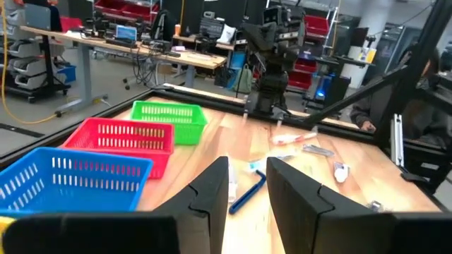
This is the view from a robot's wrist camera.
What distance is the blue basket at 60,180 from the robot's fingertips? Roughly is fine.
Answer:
32 cm.
